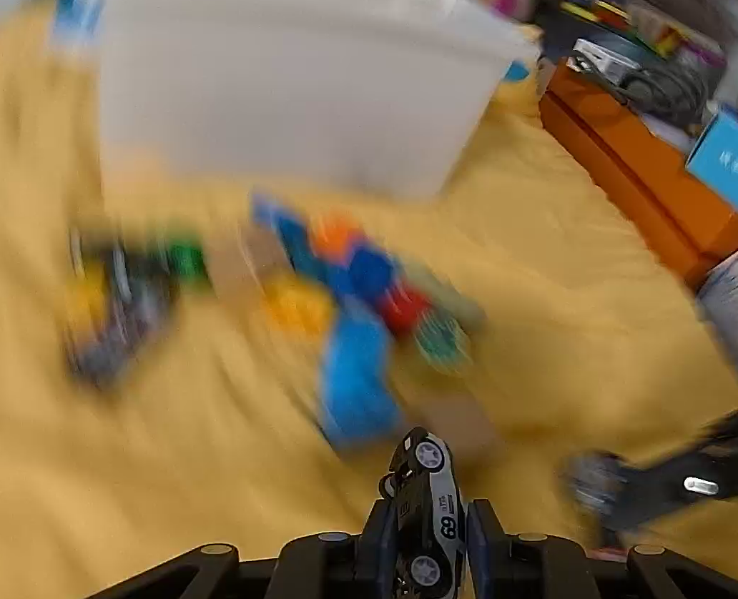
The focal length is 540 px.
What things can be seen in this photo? A toy car in a black gripper, a white bin, a pile of blurry colourful objects, a yellow cloth, an orange box-like object and a coiled cable are in view.
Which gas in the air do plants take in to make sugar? Plants take in carbon dioxide to make sugar.
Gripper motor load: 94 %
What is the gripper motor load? 94 %
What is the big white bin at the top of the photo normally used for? Storing things
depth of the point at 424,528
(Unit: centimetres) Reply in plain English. It's roughly 13.3 cm from the lens.
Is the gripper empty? No, the gripper is holding something.
